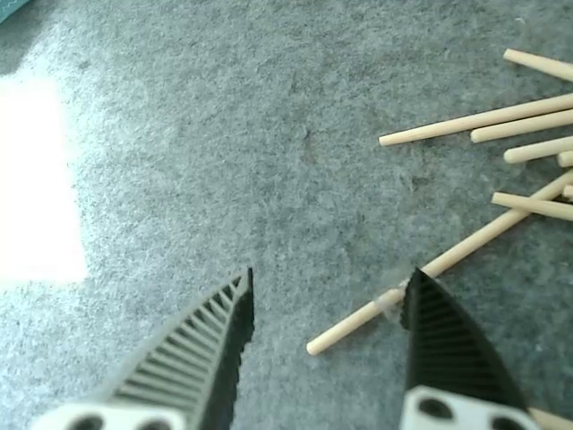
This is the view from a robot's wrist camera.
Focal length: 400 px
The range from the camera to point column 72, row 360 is 21 cm.
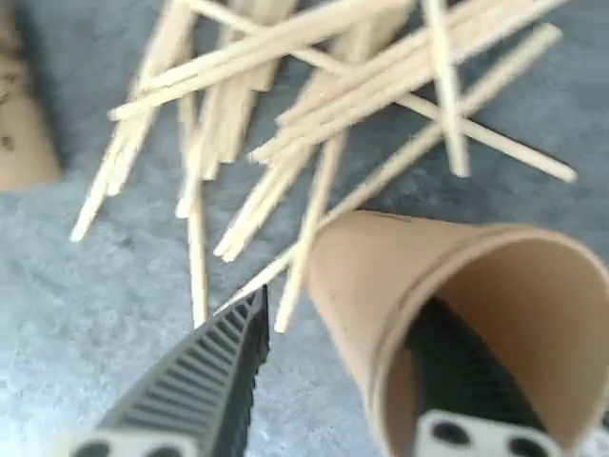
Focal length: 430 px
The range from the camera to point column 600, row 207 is 18 cm.
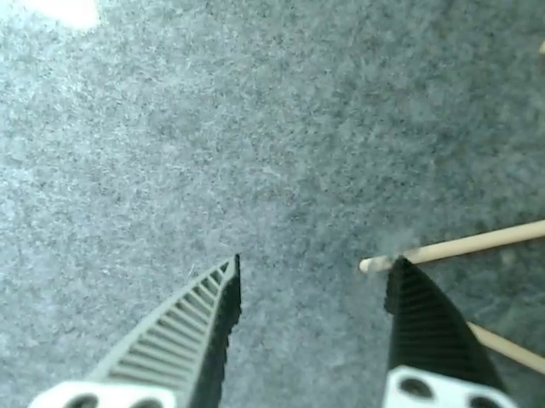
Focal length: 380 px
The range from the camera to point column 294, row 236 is 16 cm.
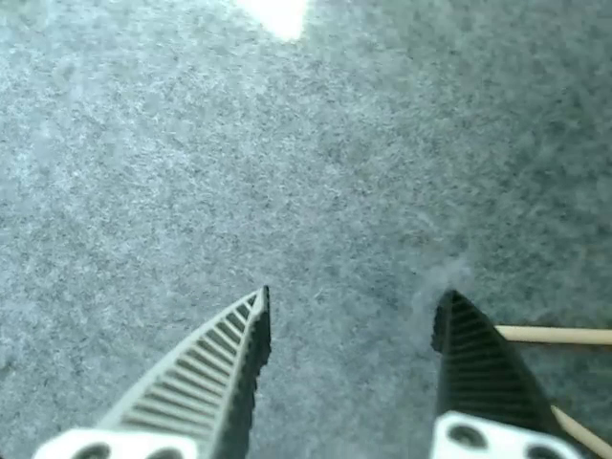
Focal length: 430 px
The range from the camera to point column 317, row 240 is 18 cm.
